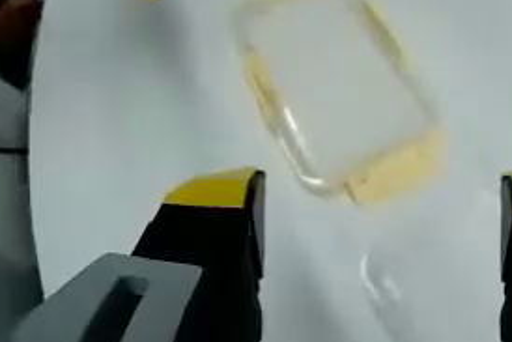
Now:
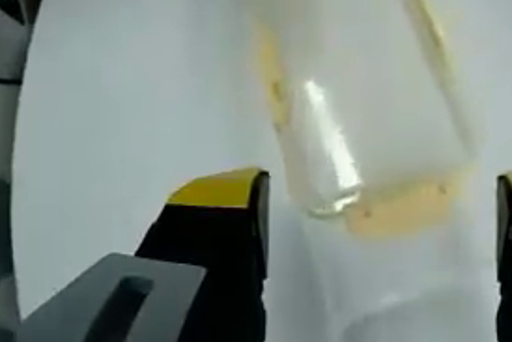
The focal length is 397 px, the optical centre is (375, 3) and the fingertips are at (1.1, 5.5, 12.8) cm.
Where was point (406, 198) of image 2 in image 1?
[389, 161]
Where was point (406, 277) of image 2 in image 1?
[403, 230]
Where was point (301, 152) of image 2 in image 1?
[293, 144]
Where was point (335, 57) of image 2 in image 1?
[303, 69]
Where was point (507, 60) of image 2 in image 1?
[451, 48]
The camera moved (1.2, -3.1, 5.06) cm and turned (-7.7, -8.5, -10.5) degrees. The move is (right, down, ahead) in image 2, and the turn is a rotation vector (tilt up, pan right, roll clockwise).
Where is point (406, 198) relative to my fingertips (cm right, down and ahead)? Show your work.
In image 1: (389, 161)
Lens distortion: too large to triangulate
Depth by eye ≈ 19.2 cm
Right of the camera ≈ 1.6 cm
Down from the camera ≈ 10.4 cm
Offset = (right, down, depth) − fingertips = (1.6, 10.4, 19.2) − (1.1, 5.5, 12.8) = (0.5, 4.9, 6.4) cm
Would the fingertips close on that exact spot? no
